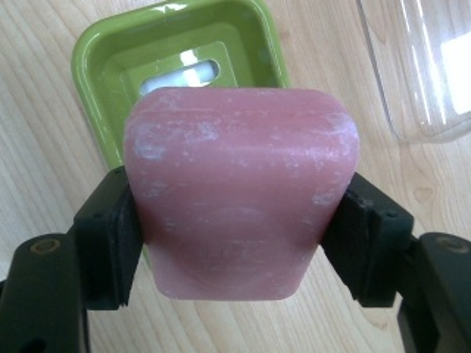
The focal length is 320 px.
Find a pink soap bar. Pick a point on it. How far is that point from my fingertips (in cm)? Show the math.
Where the fingertips would meet: pixel (236, 194), depth ≈ 11.2 cm
Pink soap bar: pixel (240, 153), depth ≈ 6.5 cm
Ahead = object depth - fingertip depth = 6.5 - 11.2 = -4.7 cm
Right of the fingertips ≈ -0.3 cm
Down from the fingertips ≈ -1.1 cm
Distance = √(ahead² + right² + down²) = √((-4.7)² + (-0.3)² + (-1.1)²) = 4.8 cm
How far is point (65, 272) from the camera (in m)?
0.06
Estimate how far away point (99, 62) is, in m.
0.14
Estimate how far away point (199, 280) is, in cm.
9.4
